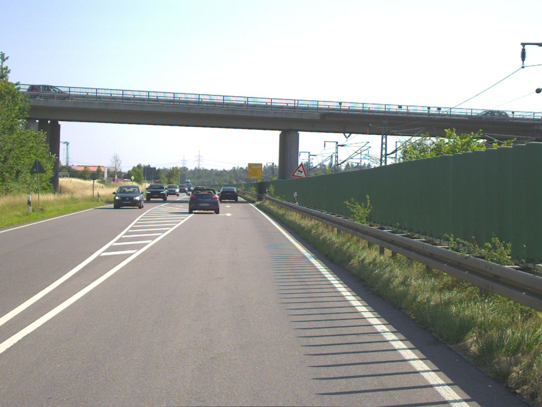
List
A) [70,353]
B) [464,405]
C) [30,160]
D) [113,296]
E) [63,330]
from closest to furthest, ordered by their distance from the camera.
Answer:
[464,405] < [70,353] < [63,330] < [113,296] < [30,160]

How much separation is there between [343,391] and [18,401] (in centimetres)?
247

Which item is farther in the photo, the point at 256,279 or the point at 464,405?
the point at 256,279

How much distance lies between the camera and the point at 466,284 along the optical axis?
1449cm

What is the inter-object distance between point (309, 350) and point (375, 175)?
16.1 metres

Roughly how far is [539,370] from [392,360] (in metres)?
1.59

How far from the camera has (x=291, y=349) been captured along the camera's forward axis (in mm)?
11019

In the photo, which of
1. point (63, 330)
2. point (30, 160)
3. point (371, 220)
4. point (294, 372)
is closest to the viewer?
point (294, 372)

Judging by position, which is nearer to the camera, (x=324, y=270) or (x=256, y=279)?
(x=256, y=279)

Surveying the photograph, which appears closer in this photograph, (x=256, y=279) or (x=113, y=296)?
(x=113, y=296)

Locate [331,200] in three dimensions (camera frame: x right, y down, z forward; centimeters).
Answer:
(209, -10, 4036)

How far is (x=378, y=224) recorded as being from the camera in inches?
1005

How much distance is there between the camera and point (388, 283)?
18058 mm

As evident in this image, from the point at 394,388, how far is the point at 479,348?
2.18m

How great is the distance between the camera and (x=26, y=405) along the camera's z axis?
321 inches

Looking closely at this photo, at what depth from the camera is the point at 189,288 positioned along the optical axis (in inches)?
693

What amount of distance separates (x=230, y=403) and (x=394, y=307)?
7.16m

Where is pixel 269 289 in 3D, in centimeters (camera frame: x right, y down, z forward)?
(-3, 129, 1767)

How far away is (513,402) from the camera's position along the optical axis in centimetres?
852

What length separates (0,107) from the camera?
5808cm

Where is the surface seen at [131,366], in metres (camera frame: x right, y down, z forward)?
(-1.20, 1.39, 9.96)

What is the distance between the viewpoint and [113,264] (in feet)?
73.7

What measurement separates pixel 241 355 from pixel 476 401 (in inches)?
116
